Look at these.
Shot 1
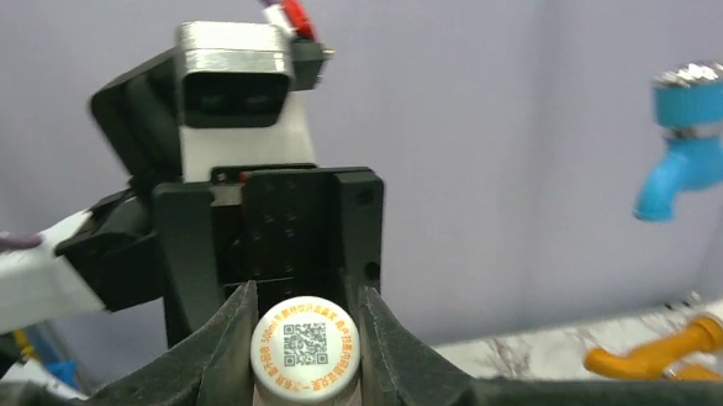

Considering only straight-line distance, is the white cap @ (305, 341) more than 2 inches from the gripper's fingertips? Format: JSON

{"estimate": false}

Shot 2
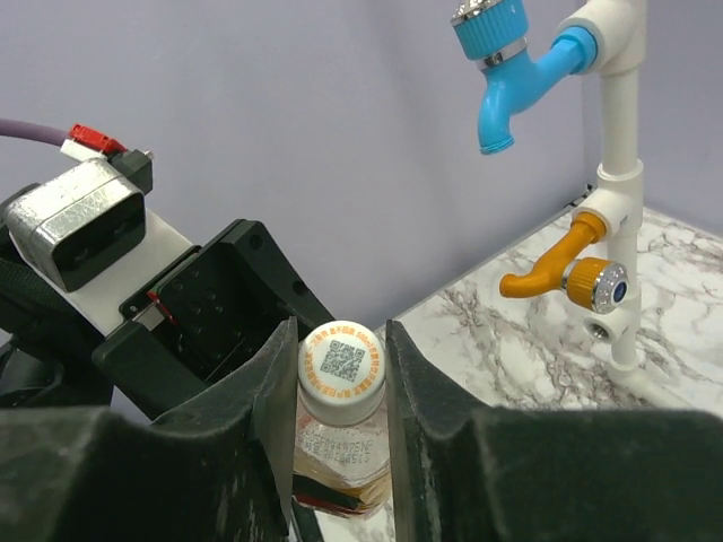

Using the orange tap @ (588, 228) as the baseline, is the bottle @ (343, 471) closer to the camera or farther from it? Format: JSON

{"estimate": "closer"}

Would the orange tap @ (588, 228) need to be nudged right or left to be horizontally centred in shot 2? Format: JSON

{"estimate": "left"}

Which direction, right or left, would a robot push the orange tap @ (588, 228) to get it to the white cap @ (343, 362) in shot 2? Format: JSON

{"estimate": "left"}

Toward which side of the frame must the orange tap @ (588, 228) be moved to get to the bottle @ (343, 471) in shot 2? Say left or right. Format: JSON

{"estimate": "left"}

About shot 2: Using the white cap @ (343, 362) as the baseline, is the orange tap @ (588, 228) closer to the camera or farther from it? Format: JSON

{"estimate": "farther"}

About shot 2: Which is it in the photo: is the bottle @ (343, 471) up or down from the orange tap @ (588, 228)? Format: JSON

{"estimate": "down"}

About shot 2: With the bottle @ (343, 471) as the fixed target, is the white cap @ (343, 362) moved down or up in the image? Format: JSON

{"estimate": "down"}

